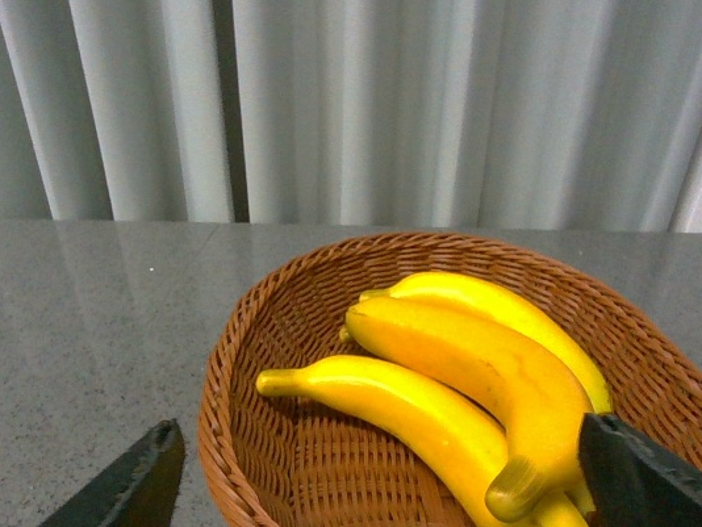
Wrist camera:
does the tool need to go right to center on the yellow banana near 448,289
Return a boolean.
True

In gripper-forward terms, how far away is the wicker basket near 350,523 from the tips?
About 9 cm.

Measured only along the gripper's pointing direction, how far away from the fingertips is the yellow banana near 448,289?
About 27 cm.

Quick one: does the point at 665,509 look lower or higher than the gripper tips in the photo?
Lower.

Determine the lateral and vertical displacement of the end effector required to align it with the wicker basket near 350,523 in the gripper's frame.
1 cm right, 15 cm down.

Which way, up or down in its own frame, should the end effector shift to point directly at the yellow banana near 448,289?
Down.

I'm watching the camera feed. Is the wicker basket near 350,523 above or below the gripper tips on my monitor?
Below.

